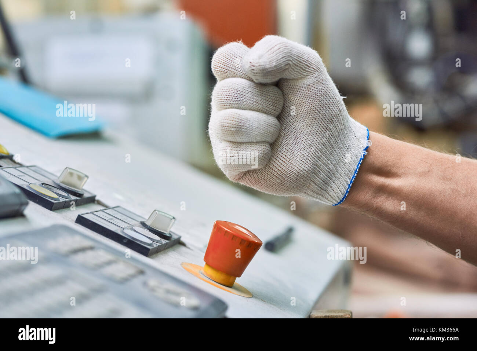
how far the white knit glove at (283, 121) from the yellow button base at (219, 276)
129 millimeters
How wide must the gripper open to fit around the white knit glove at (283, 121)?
105 millimeters
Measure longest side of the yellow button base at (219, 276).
22 millimeters
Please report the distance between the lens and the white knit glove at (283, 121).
439 millimeters
